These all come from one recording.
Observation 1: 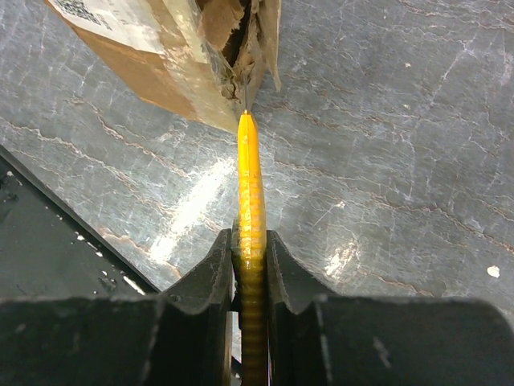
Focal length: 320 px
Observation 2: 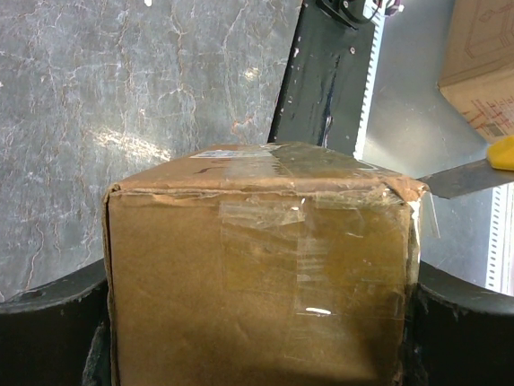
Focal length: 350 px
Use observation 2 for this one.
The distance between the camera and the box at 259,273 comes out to 78 mm.
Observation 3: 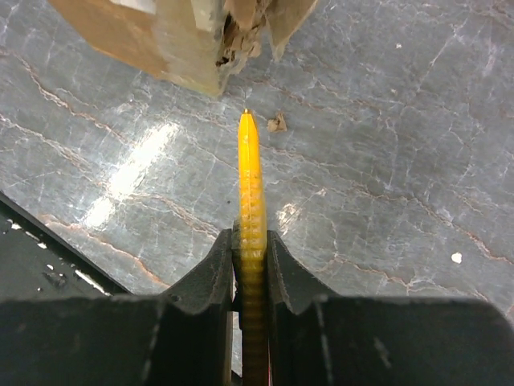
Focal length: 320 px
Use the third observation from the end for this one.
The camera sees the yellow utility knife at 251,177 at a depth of 115 mm.
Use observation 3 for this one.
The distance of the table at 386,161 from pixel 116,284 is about 182 mm.
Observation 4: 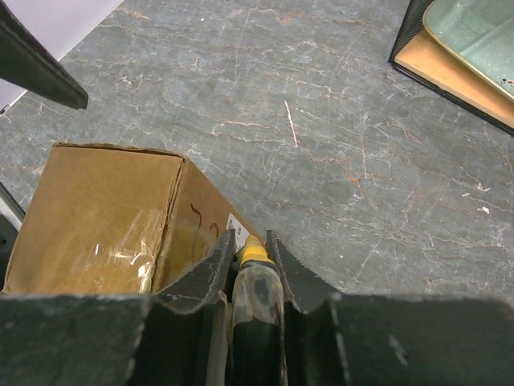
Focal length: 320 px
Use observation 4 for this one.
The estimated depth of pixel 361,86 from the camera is 392 mm.
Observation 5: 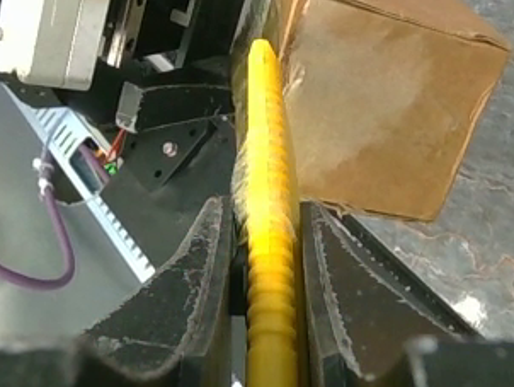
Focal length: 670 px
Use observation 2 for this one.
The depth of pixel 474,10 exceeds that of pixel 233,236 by 449 mm.
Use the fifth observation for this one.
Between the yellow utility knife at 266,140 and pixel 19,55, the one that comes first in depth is the yellow utility knife at 266,140.
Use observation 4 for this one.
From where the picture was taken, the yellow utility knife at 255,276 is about 86 mm away.
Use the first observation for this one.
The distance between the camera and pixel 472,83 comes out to 189 mm.
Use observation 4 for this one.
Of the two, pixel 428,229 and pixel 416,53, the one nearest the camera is pixel 428,229.
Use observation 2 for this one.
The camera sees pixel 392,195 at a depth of 77 mm.
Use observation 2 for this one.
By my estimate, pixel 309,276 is 79 mm from the camera.
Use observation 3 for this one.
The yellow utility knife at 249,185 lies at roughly 113 mm from the camera.
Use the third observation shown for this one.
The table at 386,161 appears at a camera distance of 190 mm.
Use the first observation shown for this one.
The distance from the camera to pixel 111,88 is 225 mm.
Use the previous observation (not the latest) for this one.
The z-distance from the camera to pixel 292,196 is 361 mm.
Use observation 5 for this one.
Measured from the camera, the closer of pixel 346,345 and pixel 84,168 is pixel 346,345.
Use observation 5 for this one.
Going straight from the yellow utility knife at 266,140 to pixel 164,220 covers 365 mm.
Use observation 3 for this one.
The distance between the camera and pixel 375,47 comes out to 182 mm.
